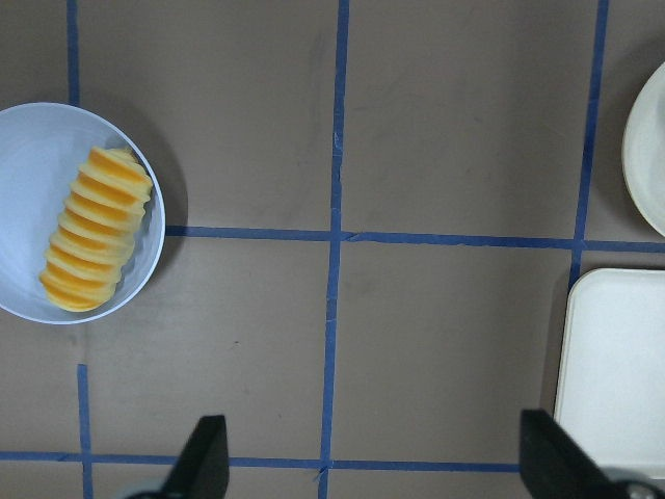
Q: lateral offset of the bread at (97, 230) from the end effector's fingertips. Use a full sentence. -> For the fingers to line up with the bread at (97, 230), the hand should shift 8.6 inches left.
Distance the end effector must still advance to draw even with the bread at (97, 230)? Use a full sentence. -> Moving straight along its axis, the tool tip reaches the level of the bread at (97, 230) after 10.5 inches.
